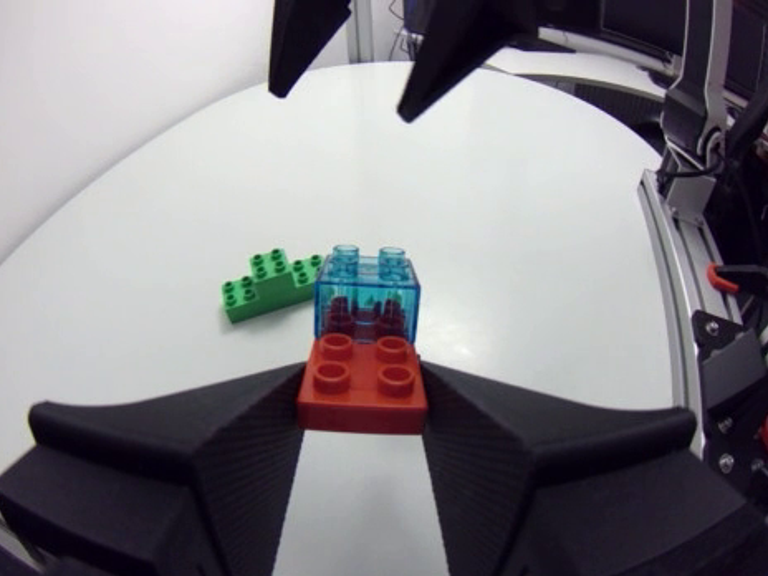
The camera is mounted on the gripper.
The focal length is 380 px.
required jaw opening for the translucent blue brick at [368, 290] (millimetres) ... 31
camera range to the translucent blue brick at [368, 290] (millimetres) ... 113
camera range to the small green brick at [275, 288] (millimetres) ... 303
